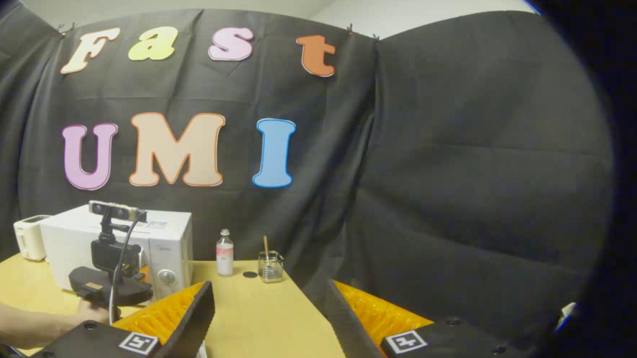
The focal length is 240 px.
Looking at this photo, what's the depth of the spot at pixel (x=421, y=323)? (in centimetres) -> roughly 8.3 cm
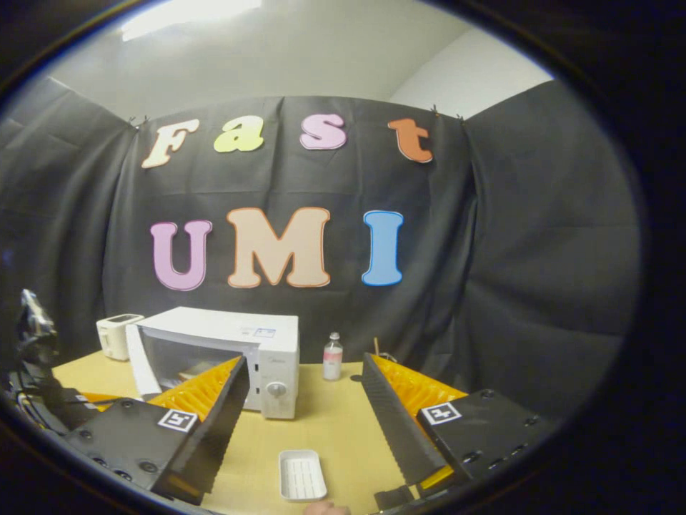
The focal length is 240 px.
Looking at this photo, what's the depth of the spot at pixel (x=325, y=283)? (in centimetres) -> roughly 77.9 cm
